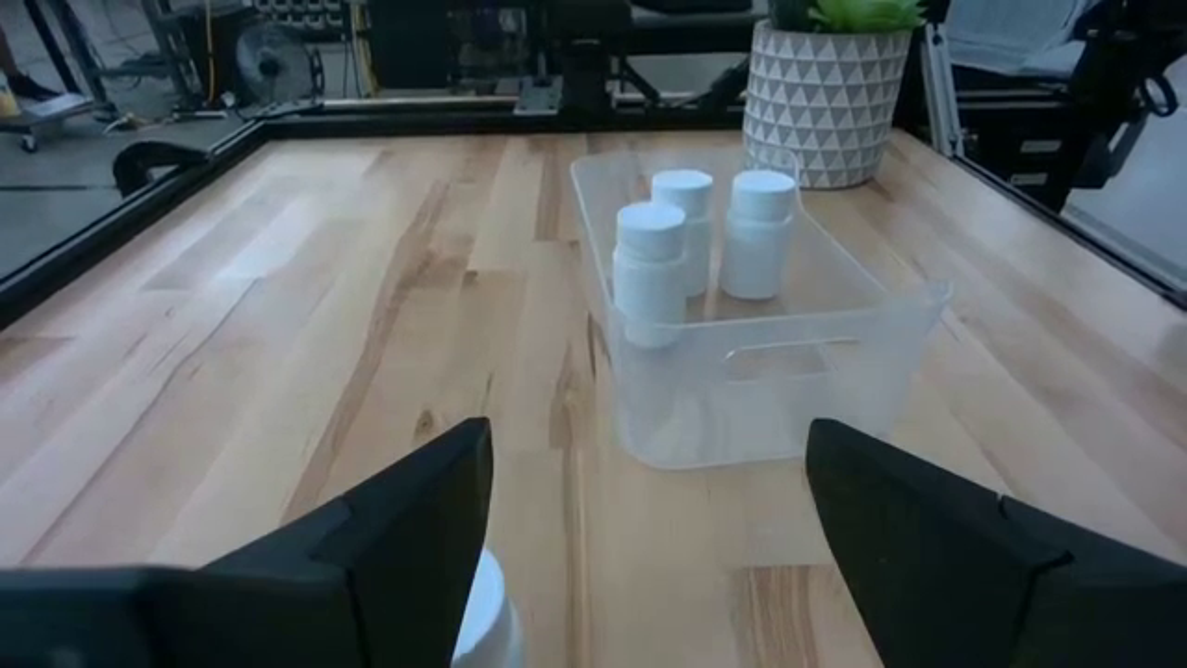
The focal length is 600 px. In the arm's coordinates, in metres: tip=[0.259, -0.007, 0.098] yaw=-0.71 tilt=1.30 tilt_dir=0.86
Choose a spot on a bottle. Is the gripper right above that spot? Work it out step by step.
Bottle: pixel (765, 188)
Spot straight below the gripper: below the image
Gap right in the image ≈ 0.087 m
Gap up in the image ≈ 0.263 m
Image right, in the arm's axes = (cos(yaw), sin(yaw)) = (cos(-0.71), sin(-0.71)) = (0.758, -0.652)
Image up, in the arm's axes = (-sin(yaw), cos(yaw)) = (0.652, 0.758)
Move = gap right · image right + gap up · image up = 0.087 · (0.758, -0.652) + 0.263 · (0.652, 0.758) = (0.237, 0.143) m
Goal = tip + move = (0.259, -0.007) + (0.237, 0.143) = (0.496, 0.136) m
Length of the move = √(0.237² + 0.143²) = 0.277 m
Lined up (within 0.02 m)? 0.277 ≥ 0.02, so no
